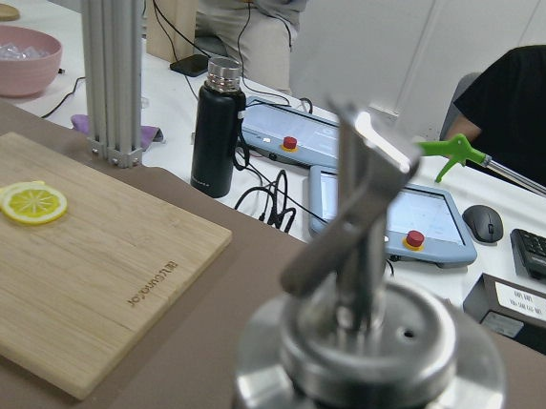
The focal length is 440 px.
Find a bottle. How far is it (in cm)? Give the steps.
Position in the image: (221, 105)
Edge pixels: (196, 124), (238, 130)
Size in the image = √((238 - 196)² + (130 - 124)²) = 42 px
Physical size ≈ 6.7 cm
Distance from the camera = focal length · physical size / size in the image = 440 · 6.7 / 42 = 70.2 cm
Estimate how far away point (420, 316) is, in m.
0.17
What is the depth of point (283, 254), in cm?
53.4
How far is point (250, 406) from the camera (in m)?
0.15
